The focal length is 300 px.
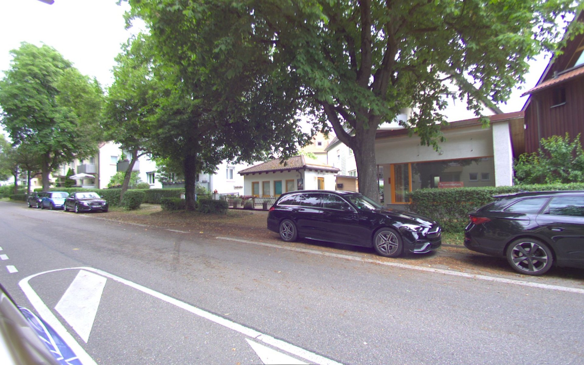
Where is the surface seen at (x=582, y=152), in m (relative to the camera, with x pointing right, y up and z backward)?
(11.73, 1.12, -12.09)

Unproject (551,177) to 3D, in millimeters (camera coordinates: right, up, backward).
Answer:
(11675, 177, -13409)

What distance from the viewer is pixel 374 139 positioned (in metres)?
10.0

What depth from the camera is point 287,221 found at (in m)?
8.40

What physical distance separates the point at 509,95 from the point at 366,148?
13.1 feet

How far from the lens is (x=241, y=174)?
24.5 meters

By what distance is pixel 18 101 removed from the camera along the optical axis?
30564 millimetres

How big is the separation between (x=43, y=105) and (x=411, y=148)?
35.1 m

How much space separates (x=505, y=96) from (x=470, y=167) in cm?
1118

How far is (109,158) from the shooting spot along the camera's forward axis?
144ft

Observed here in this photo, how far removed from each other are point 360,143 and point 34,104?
109ft

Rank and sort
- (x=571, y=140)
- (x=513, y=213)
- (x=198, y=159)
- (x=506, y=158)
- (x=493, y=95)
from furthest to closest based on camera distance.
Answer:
(x=198, y=159)
(x=571, y=140)
(x=506, y=158)
(x=493, y=95)
(x=513, y=213)

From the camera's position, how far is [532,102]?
46.4ft

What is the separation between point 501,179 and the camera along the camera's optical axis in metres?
11.8

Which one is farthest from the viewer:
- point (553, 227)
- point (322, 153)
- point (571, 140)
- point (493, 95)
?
point (322, 153)

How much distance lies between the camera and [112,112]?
14729 millimetres

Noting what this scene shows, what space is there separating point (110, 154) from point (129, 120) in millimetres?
33560

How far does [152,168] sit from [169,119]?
23659 millimetres

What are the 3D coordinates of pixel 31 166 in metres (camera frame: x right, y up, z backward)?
(-33.90, 1.95, -40.18)

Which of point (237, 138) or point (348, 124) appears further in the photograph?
point (237, 138)

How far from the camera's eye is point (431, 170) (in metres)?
18.3

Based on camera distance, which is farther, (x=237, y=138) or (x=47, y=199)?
(x=47, y=199)

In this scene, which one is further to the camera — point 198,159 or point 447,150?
point 198,159
